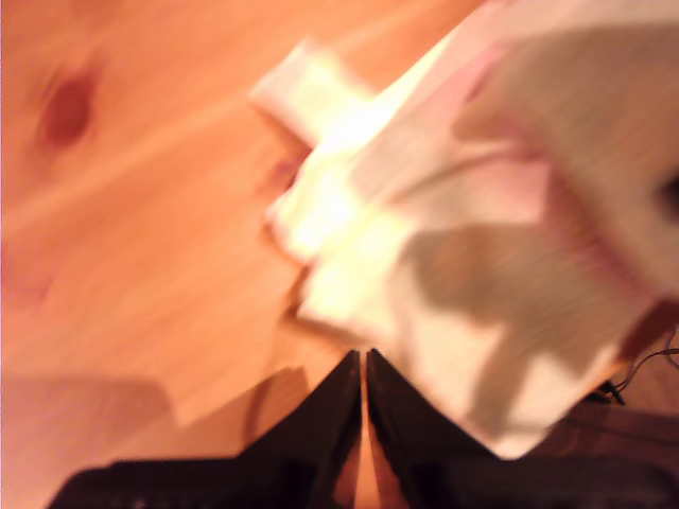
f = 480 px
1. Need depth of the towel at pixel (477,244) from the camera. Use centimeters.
Around 17.8 centimeters.
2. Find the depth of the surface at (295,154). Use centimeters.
About 18.6 centimeters from the camera.
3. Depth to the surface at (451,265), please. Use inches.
Depth: 7.0 inches.
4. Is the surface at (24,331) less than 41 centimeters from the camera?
Yes
